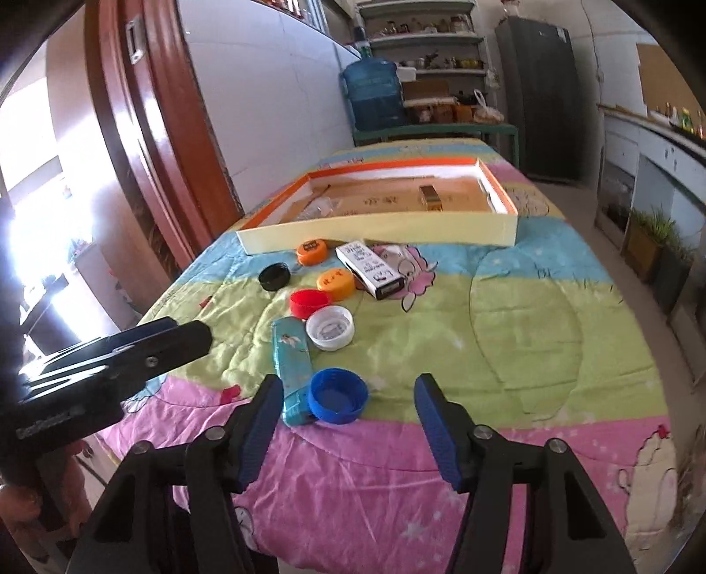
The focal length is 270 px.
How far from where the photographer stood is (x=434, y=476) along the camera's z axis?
10.2 cm

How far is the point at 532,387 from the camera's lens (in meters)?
0.121

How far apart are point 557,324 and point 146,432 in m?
0.304

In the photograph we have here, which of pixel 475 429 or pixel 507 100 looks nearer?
pixel 475 429

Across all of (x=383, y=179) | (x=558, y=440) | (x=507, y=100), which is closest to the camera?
(x=558, y=440)

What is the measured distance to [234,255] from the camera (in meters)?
0.321

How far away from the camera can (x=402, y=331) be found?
174 millimetres

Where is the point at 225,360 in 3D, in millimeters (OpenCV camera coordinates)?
(-94, 39, 187)

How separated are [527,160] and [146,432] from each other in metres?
2.517

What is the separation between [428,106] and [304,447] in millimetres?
1426

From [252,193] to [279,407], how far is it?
0.483m

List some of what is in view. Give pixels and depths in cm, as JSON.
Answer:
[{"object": "shallow cardboard tray", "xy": [375, 232], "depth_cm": 25.0}, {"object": "teal pack", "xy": [291, 367], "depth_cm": 15.7}, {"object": "blue cap", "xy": [339, 396], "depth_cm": 13.6}, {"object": "small gold box", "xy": [430, 198], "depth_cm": 28.0}]

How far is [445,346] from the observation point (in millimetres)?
157

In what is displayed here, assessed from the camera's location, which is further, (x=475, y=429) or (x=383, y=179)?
(x=383, y=179)

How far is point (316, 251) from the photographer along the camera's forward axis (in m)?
0.254

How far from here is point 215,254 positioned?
0.340 meters

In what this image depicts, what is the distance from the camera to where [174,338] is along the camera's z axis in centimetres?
10.8

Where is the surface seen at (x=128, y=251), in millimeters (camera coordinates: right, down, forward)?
(-554, -142, 496)
